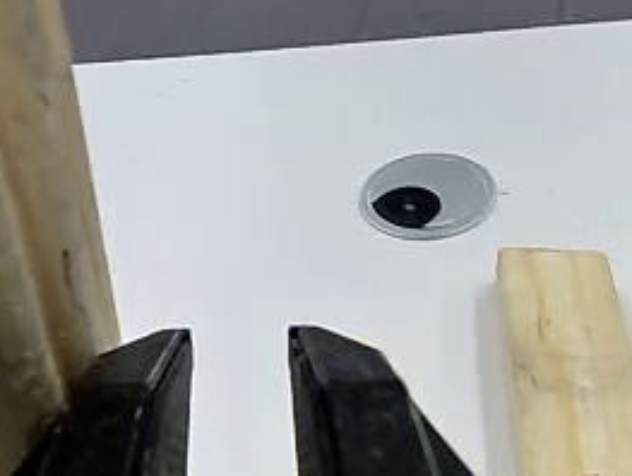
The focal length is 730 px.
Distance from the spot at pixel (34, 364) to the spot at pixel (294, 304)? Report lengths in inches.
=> 8.9 inches.
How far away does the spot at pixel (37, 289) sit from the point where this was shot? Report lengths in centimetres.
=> 7.2 centimetres.
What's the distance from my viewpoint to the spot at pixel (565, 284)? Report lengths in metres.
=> 0.255 metres.
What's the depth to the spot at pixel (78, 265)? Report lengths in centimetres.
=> 8.1 centimetres.
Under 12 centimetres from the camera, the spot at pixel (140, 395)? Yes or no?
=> Yes.
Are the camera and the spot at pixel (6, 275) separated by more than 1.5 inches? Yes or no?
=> Yes.
